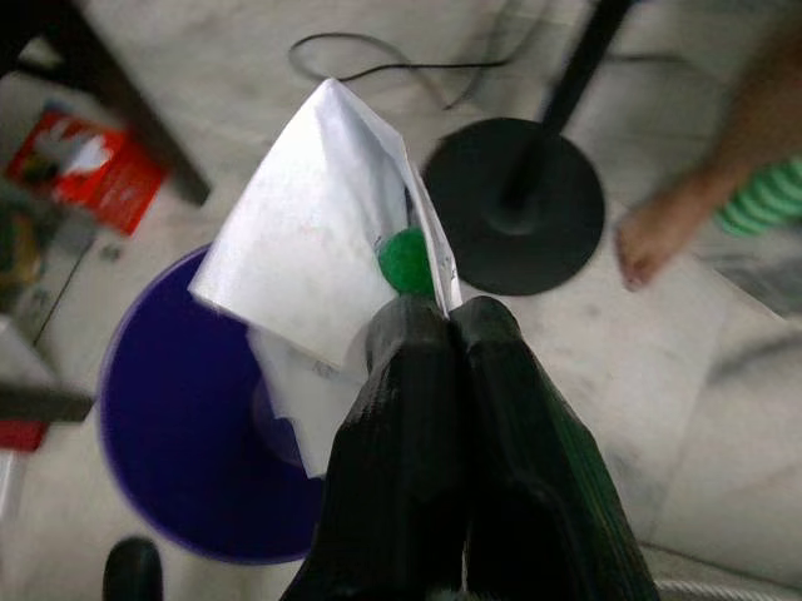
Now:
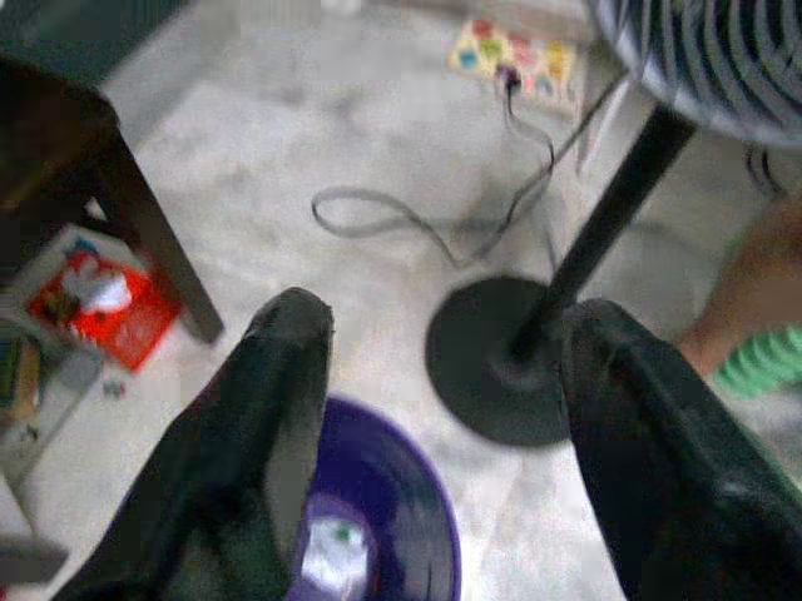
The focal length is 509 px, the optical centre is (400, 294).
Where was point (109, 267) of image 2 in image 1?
[82, 127]
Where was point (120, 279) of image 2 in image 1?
[96, 140]
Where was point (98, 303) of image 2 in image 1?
[76, 167]
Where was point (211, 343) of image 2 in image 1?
[201, 204]
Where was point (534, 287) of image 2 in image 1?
[529, 130]
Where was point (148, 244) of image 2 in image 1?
[109, 92]
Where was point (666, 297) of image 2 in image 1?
[670, 135]
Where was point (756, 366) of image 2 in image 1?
[758, 203]
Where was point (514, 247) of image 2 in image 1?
[509, 88]
